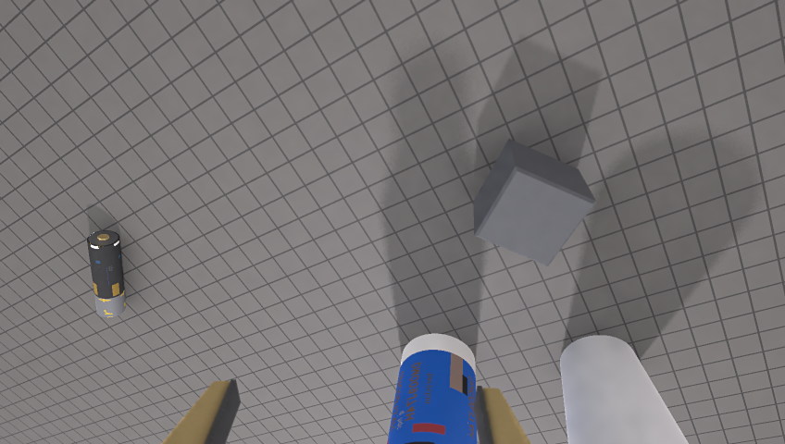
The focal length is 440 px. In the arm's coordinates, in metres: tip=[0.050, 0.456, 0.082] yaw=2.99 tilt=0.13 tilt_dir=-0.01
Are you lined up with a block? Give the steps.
Block: at (530, 203)
Where the gripper would land: (406, 201)
Offset right in the image ≈ 0.061 m
Offset up in the image ≈ 0.025 m
Image right, in the arm's axes = (cos(yaw), sin(yaw)) = (cos(2.99), sin(2.99)) = (-0.989, 0.151)
Image up, in the arm's axes = (-sin(yaw), cos(yaw)) = (-0.151, -0.989)
Move = offset right × image right + offset up × image up = 0.061 × (-0.989, 0.151) + 0.025 × (-0.151, -0.989) = (-0.064, -0.016) m
New position = tip + move = (0.050, 0.456) + (-0.064, -0.016) = (-0.014, 0.440) m
Length of the move = √((-0.064)² + (-0.016)²) = 0.066 m
Lined up (within 0.02 m)? 0.066 ≥ 0.02, so no
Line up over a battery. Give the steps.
Battery: at (106, 273)
Where the gripper would land: (406, 201)
Offset right in the image ≈ -0.199 m
Offset up in the image ≈ -0.066 m
Image right, in the arm's axes = (cos(yaw), sin(yaw)) = (cos(2.99), sin(2.99)) = (-0.989, 0.151)
Image up, in the arm's axes = (-sin(yaw), cos(yaw)) = (-0.151, -0.989)
Move = offset right × image right + offset up × image up = -0.199 × (-0.989, 0.151) + (-0.066) × (-0.151, -0.989) = (0.207, 0.035) m
New position = tip + move = (0.050, 0.456) + (0.207, 0.035) = (0.257, 0.491) m
Length of the move = √(0.207² + 0.035²) = 0.210 m
Lined up before the move (within 0.02 m)? 0.210 ≥ 0.02, so no
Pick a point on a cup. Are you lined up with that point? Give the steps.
Cup: at (612, 396)
Where the gripper would land: (406, 201)
Offset right in the image ≈ 0.121 m
Offset up in the image ≈ -0.082 m
Image right, in the arm's axes = (cos(yaw), sin(yaw)) = (cos(2.99), sin(2.99)) = (-0.989, 0.151)
Image up, in the arm's axes = (-sin(yaw), cos(yaw)) = (-0.151, -0.989)
Move = offset right × image right + offset up × image up = 0.121 × (-0.989, 0.151) + (-0.082) × (-0.151, -0.989) = (-0.107, 0.099) m
New position = tip + move = (0.050, 0.456) + (-0.107, 0.099) = (-0.057, 0.555) m
Length of the move = √((-0.107)² + 0.099²) = 0.146 m
Lined up (within 0.02 m)? 0.146 ≥ 0.02, so no
